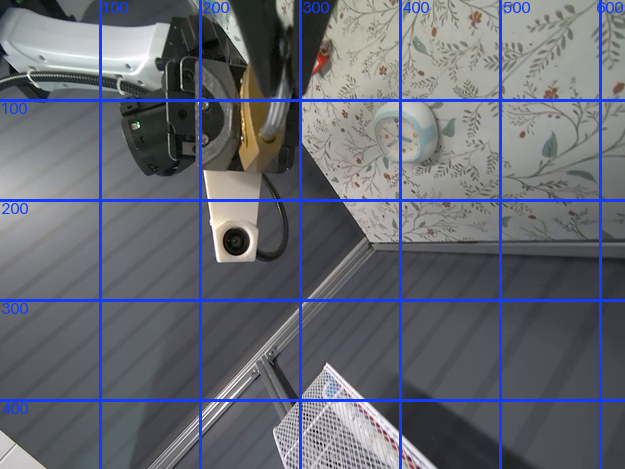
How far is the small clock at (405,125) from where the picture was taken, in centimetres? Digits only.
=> 42.0
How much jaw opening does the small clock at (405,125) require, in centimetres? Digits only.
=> 10.0
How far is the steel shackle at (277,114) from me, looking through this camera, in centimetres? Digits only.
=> 9.7
